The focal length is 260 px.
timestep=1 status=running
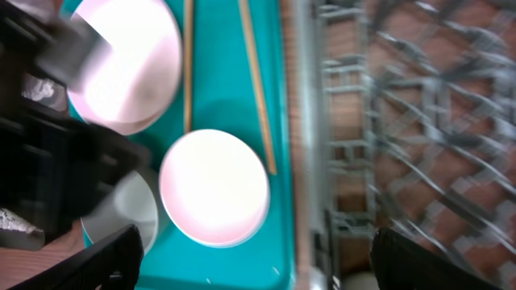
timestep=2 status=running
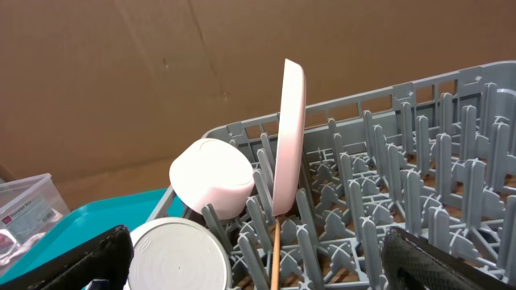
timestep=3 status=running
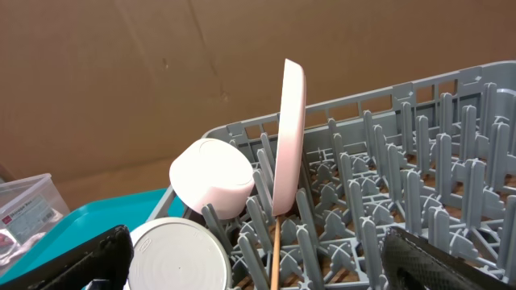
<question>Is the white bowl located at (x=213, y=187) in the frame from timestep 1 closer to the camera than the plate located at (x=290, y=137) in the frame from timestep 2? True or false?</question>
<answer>false</answer>
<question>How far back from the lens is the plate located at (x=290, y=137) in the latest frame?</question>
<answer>around 0.234 m</answer>
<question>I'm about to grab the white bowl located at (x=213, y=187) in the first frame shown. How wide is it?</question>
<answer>around 0.130 m</answer>
